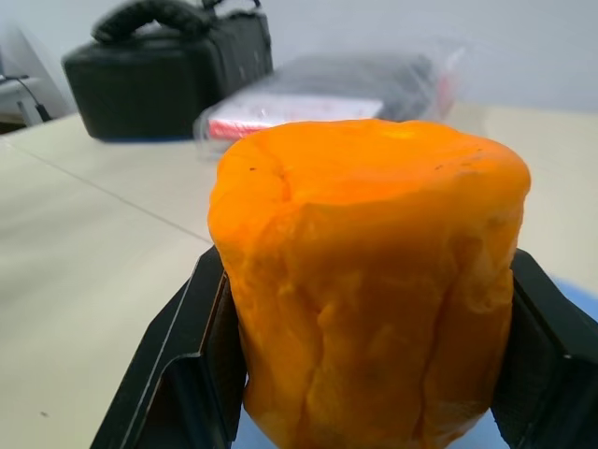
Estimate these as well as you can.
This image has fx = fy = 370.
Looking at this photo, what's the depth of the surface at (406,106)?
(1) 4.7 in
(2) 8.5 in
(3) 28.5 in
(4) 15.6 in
4
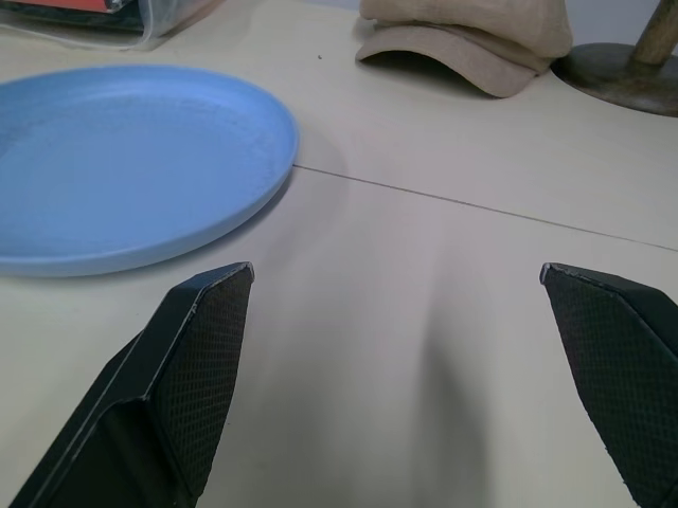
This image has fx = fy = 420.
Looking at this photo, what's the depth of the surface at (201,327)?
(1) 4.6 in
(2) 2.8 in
2
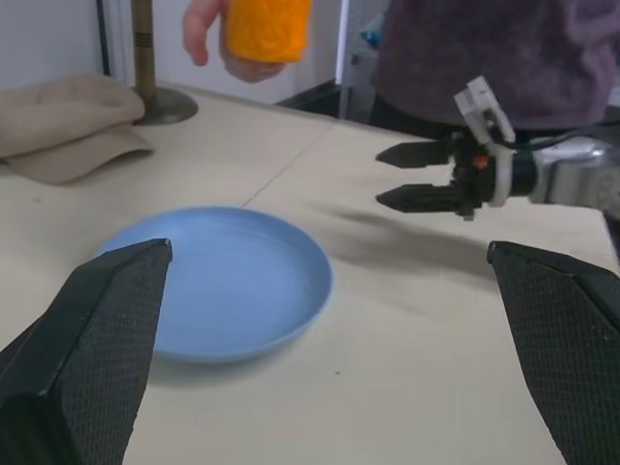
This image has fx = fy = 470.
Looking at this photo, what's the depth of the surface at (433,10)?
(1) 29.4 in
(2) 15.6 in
1
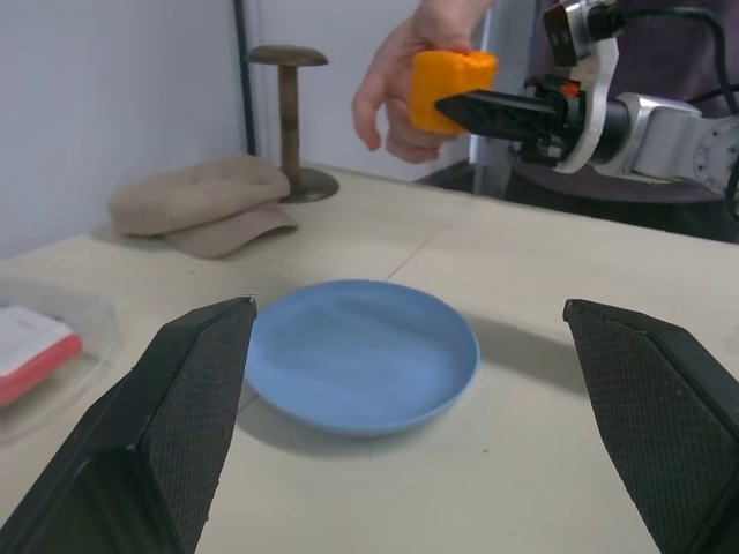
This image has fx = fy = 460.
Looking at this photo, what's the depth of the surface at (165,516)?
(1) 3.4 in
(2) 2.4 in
2
